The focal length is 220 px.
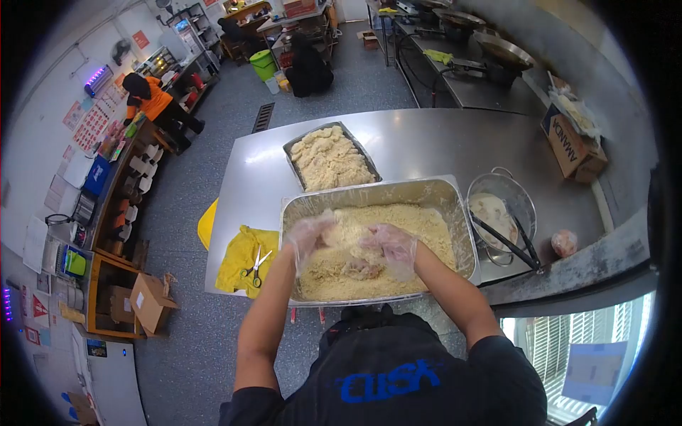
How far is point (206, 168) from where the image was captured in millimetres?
2198

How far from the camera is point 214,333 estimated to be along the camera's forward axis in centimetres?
149.2

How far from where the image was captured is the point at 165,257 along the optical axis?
6.039 ft

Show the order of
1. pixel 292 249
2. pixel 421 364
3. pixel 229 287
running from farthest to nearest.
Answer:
1. pixel 229 287
2. pixel 292 249
3. pixel 421 364

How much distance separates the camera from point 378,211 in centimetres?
69.3

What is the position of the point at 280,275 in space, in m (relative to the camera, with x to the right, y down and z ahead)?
(-0.098, 0.117, 0.419)

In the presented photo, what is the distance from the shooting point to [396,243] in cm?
43.7

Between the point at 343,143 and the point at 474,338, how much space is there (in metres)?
0.732

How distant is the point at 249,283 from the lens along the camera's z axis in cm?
70.7

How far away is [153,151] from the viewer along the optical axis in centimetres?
214.9

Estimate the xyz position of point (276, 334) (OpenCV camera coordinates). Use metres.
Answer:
(-0.104, 0.228, 0.372)

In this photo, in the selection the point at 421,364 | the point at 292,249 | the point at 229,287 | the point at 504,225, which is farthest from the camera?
the point at 229,287

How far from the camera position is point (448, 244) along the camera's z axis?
2.005 feet

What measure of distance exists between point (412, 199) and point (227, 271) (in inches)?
27.97

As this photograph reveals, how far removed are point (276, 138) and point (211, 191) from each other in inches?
58.04

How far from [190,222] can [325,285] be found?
2012 millimetres

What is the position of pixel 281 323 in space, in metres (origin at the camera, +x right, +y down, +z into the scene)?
(-0.097, 0.212, 0.389)

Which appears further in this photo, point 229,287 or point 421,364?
point 229,287

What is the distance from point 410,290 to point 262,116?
8.132 feet

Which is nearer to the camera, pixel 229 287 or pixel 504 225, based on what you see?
pixel 504 225

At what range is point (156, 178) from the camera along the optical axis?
2.191 m

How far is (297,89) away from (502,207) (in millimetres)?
2394
